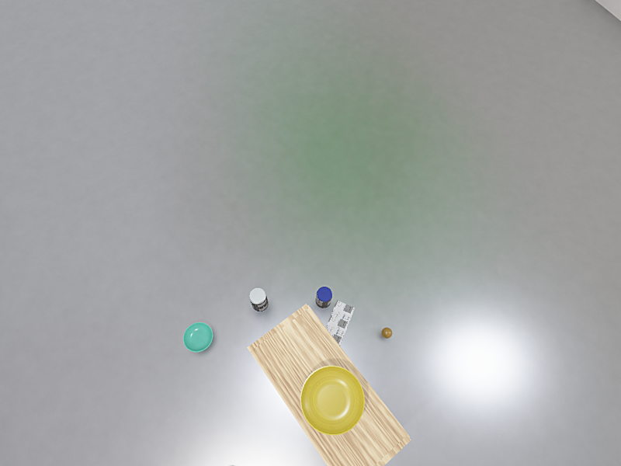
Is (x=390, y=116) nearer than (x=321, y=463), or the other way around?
(x=321, y=463)

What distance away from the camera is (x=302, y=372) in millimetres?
1231

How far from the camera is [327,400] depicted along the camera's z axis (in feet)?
3.920

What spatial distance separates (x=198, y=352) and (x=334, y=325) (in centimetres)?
53.9

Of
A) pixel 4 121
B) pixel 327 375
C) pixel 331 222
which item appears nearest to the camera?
pixel 327 375

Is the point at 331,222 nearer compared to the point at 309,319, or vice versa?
the point at 309,319

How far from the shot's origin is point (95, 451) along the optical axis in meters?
1.393

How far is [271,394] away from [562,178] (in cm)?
167.1

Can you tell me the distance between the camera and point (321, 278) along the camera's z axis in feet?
5.520

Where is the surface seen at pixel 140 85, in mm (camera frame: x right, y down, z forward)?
(-906, -787, 2125)

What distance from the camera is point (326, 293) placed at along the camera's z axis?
154.6cm

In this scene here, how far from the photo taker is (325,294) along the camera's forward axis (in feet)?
5.066

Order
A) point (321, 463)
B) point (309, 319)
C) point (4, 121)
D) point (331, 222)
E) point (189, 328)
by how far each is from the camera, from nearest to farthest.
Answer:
point (309, 319) → point (321, 463) → point (189, 328) → point (331, 222) → point (4, 121)

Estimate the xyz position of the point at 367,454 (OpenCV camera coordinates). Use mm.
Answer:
(163, 632, 1139)

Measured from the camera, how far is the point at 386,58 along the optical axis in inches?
88.48

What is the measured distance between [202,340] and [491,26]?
2.374 metres

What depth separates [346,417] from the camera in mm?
1171

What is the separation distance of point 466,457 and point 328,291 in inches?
29.67

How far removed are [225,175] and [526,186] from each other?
1.433m

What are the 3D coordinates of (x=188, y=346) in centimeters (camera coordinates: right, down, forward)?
(-47.0, 43.5, 153.7)

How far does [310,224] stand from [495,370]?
0.943 metres

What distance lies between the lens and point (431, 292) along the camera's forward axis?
5.466 ft
